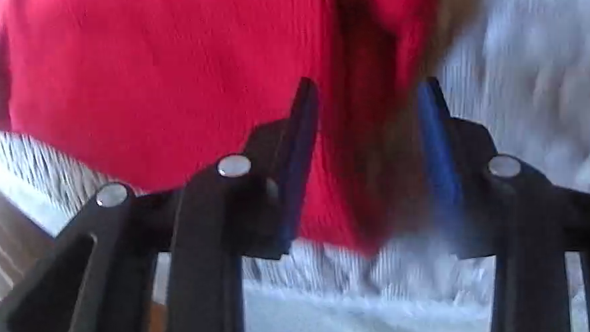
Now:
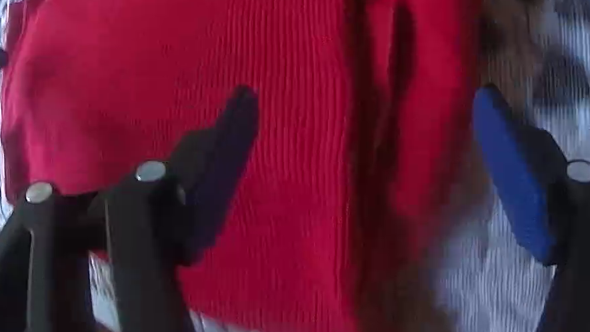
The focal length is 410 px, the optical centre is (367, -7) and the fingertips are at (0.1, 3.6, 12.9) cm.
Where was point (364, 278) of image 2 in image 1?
[349, 138]
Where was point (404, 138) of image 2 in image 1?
out of view
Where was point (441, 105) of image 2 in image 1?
out of view
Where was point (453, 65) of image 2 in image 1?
out of view
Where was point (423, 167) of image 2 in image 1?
out of view
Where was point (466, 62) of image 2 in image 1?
out of view
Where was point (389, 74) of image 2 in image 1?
out of view
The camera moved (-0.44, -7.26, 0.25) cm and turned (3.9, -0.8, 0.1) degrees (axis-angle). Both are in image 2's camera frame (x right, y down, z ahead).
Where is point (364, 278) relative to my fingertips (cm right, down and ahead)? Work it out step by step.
Same point in image 1: (349, 138)
Lens distortion: too large to triangulate
Estimated depth ~ 16.4 cm
Right of the camera ~ -0.1 cm
Down from the camera ~ 13.8 cm
From the fingertips = (right, down, depth) - fingertips = (-0.1, 13.8, 16.4) - (0.1, 3.6, 12.9) = (-0.2, 10.2, 3.5) cm
Between the fingers? no
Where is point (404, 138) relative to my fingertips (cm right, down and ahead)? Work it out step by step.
Same point in image 1: out of view, so can't triangulate
Estimated depth ~ 17.2 cm
Right of the camera ~ 1.6 cm
Down from the camera ~ 6.4 cm
From the fingertips = (right, down, depth) - fingertips = (1.6, 6.4, 17.2) - (0.1, 3.6, 12.9) = (1.5, 2.8, 4.3) cm
Between the fingers? no
